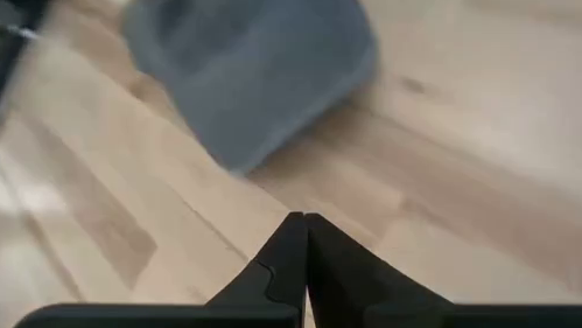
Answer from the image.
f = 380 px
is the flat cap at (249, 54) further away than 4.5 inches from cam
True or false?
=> true
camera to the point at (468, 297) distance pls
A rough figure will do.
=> 0.19 metres or so.
